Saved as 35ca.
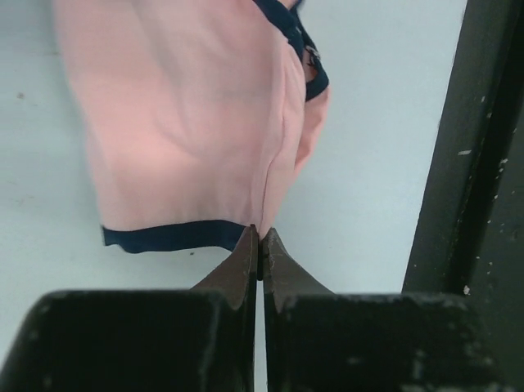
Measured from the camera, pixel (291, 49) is 6.1 in away.
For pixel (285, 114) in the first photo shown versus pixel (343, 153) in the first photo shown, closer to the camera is pixel (285, 114) in the first photo shown.
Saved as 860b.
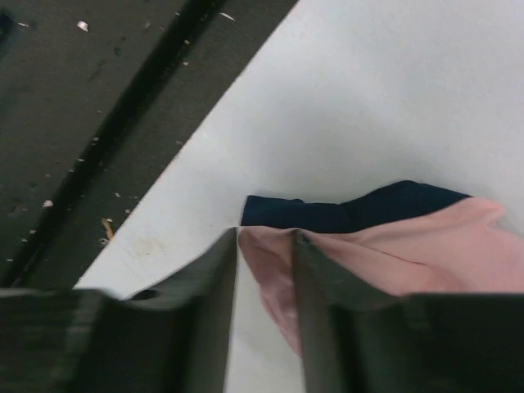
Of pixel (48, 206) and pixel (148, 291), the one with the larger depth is pixel (48, 206).
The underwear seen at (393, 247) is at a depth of 5.9 in.
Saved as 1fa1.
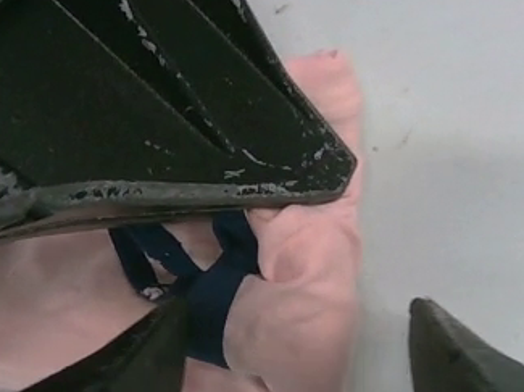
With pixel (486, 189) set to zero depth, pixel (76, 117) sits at -2.1 in.
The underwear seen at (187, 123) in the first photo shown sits 7.0 in from the camera.
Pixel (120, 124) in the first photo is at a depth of 7.2 in.
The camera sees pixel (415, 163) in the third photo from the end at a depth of 7.0 in.
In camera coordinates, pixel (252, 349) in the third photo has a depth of 5.5 in.
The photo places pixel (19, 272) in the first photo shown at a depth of 9.1 in.
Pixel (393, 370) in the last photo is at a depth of 6.3 in.
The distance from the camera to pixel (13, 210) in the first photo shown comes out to 8.6 in.
